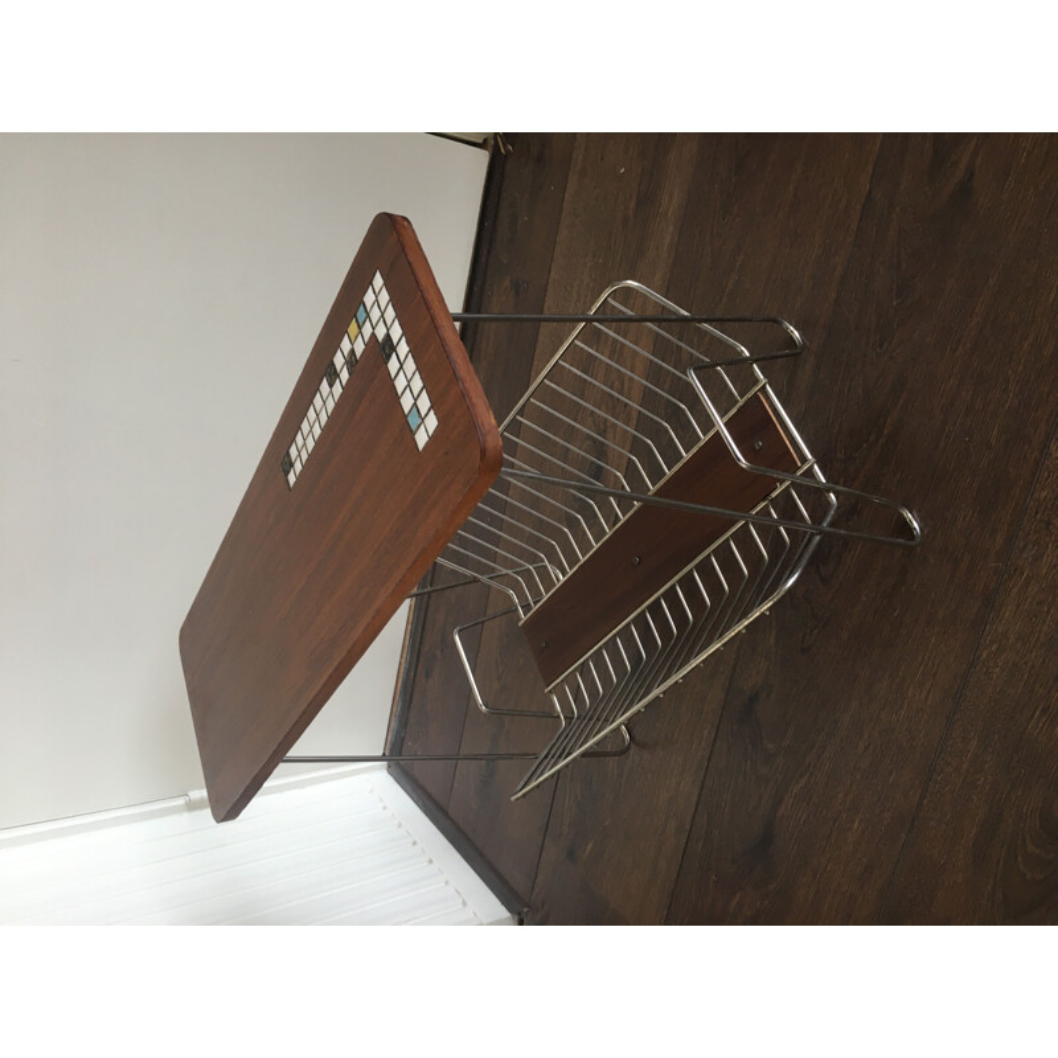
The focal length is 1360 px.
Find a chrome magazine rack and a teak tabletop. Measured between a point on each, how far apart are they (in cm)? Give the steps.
Chrome magazine rack: pixel (642, 513), depth ≈ 128.8 cm
Teak tabletop: pixel (333, 515), depth ≈ 108.2 cm
Offset in the image plane ≈ 26.1 cm
Depth offset = 128.8 − 108.2 = 20.6 cm
Distance = √(offset in the image plane² + depth offset²) = √(26.1² + 20.6²) = 33.3 cm
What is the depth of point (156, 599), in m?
1.661
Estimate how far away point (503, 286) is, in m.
1.720
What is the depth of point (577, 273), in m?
1.562
